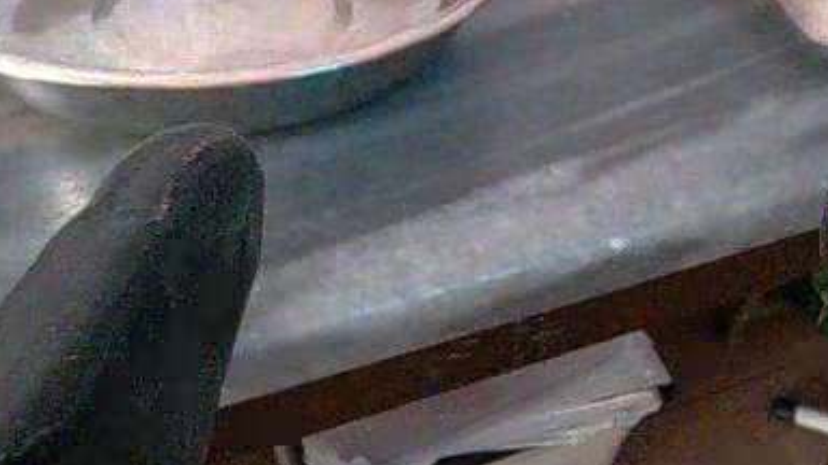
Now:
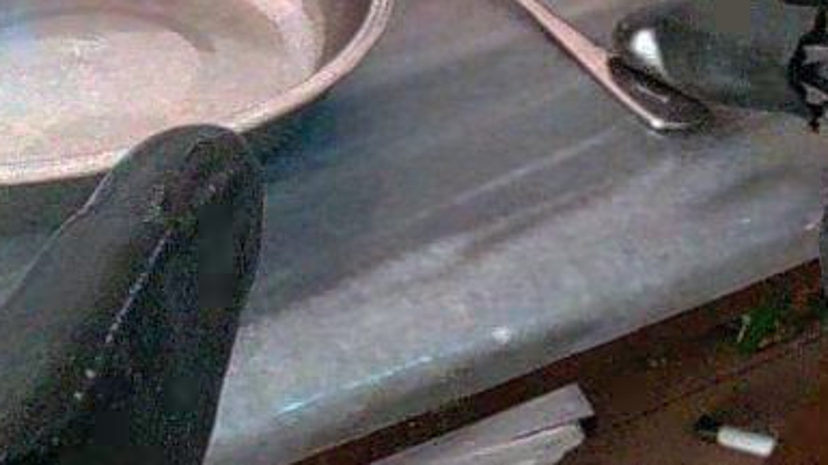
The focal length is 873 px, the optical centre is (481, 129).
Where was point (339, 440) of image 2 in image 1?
[471, 329]
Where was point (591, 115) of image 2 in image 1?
[698, 58]
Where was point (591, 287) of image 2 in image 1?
[699, 208]
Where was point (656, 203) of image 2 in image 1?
[759, 137]
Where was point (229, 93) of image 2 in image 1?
[362, 29]
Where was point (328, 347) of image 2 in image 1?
[463, 246]
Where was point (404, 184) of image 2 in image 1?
[525, 112]
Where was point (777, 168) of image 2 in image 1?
out of view
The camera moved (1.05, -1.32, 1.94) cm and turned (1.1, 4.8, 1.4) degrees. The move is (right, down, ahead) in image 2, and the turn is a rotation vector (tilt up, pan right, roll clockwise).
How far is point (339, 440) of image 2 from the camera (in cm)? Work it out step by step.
Match in image 1: (471, 329)
Lens distortion: small
With the camera's turn undone = (471, 329) rotated by (-1.1, -4.8, -1.4) degrees = (403, 349)
Shift in y = 349 - 440 = -91 px
Pixels from centre = 349 - 129 = 220 px
Depth = (focal length * move down - pixels from centre * move ahead) / shift = (873 * (-1.32) - 220 * 1.94) / (-91) = (-1152.36 - 426.8) / (-91) = -1579.16 / (-91) = 17.4 cm
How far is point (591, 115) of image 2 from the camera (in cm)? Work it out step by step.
Match in image 1: (698, 58)
Lens distortion: small
With the camera's turn undone = (698, 58) rotated by (-1.1, -4.8, -1.4) degrees = (620, 72)
Shift in y = 72 - 115 = -43 px
Pixels from centre = 72 - 129 = -57 px
Depth = (focal length * move down - pixels from centre * move ahead) / shift = (873 * (-1.32) - (-57) * 1.94) / (-43) = (-1152.36 - (-110.58)) / (-43) = -1041.78 / (-43) = 24.2 cm
